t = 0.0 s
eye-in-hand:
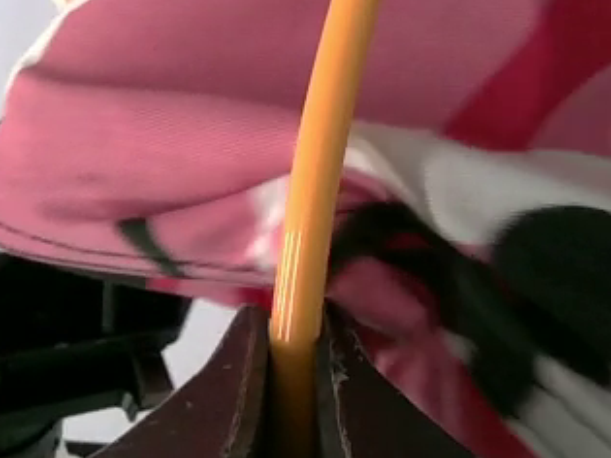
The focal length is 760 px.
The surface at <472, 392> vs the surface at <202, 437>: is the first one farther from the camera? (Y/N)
Y.
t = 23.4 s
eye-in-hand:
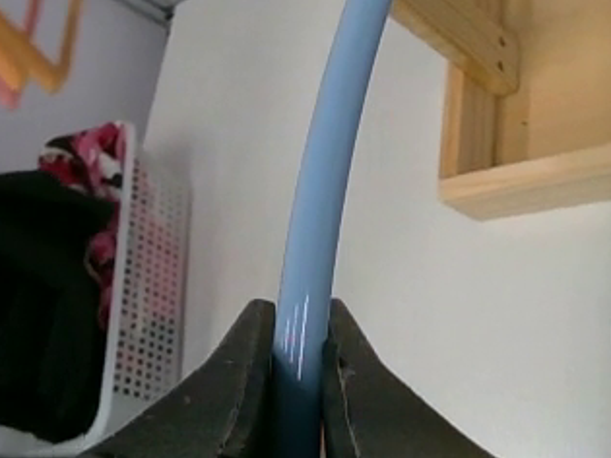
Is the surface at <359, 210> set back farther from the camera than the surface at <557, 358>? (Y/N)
Y.
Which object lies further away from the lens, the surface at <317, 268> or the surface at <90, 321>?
The surface at <90, 321>.
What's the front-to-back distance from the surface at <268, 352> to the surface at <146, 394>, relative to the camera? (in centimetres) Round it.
61 cm.
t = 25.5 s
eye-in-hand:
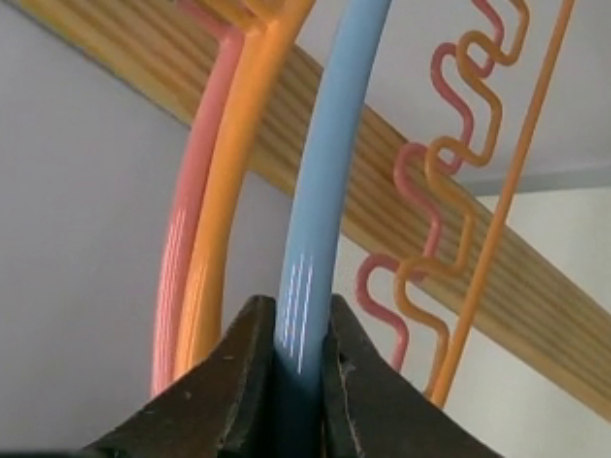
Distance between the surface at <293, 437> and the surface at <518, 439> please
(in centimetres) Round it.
61 cm.
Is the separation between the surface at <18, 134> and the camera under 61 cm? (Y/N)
N.
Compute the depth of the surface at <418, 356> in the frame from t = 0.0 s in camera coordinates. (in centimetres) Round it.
14 cm.
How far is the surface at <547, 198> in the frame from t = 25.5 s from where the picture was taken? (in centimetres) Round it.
78 cm.
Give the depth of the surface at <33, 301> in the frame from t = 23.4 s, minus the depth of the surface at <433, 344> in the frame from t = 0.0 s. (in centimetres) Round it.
57 cm.
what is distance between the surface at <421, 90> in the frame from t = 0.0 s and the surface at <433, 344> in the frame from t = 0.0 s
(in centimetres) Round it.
5 cm.
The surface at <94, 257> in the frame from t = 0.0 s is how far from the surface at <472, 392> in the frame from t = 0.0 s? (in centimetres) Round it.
8 cm.
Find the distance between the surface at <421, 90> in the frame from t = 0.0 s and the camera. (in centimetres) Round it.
15 cm.
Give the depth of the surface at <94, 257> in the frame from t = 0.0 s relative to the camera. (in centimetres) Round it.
16 cm.
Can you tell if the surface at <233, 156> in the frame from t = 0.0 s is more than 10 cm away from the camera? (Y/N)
Y.
